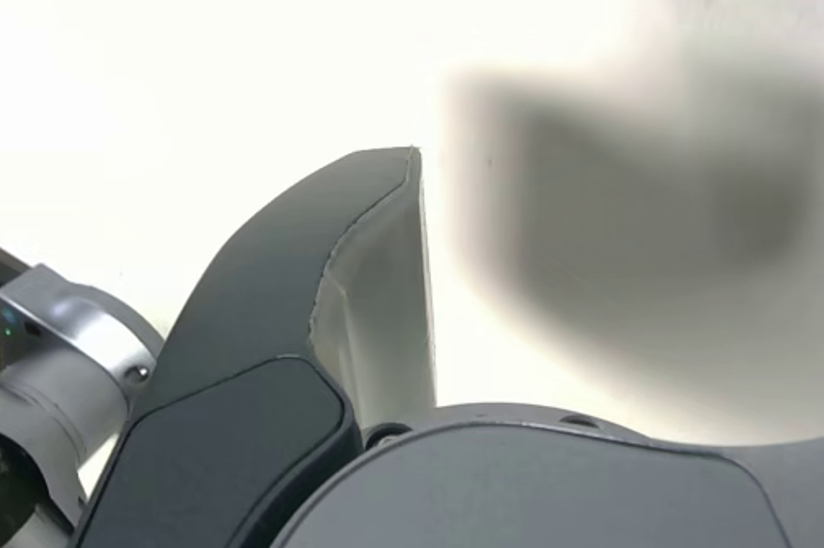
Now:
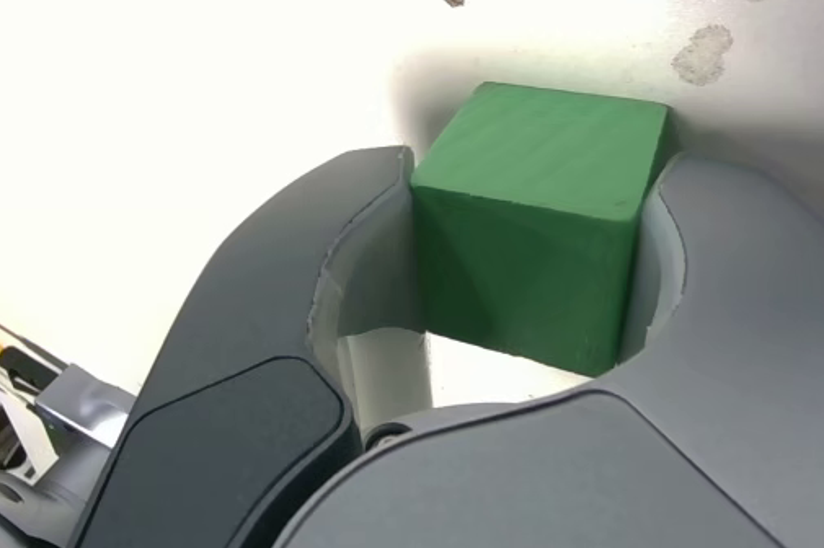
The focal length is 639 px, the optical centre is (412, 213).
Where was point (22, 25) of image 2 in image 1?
out of view
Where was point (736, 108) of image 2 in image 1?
out of view
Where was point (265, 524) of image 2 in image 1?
on the gripper
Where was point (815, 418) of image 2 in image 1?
out of view
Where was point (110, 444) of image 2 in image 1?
[78, 342]
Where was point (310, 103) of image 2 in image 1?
out of view
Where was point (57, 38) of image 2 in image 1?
out of view
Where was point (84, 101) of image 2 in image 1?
out of view
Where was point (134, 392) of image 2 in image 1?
[111, 287]
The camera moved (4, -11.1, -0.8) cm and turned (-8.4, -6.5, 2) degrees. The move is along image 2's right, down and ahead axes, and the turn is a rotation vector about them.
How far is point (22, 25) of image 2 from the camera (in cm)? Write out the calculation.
Same point in image 1: out of view, so can't triangulate
Depth by eye ≈ 20.4 cm
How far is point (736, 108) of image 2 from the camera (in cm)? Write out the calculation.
Same point in image 1: out of view, so can't triangulate
Depth by eye ≈ 12.0 cm
